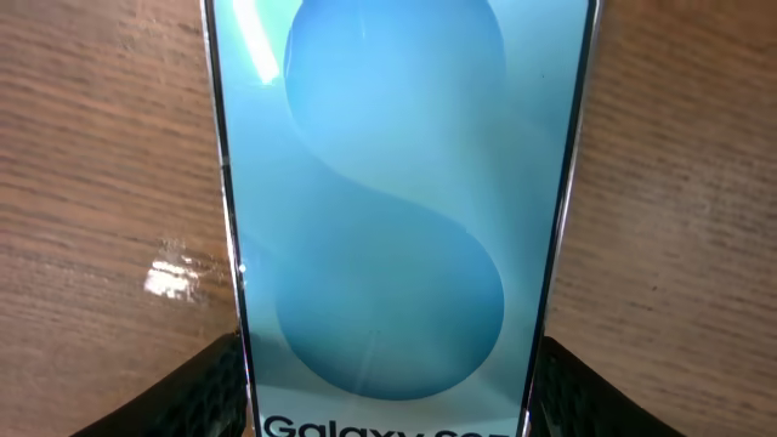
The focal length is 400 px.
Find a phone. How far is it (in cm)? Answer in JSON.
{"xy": [397, 102], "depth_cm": 7.3}
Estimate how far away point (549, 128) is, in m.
0.076
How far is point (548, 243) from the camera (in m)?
0.084
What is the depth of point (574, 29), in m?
0.071
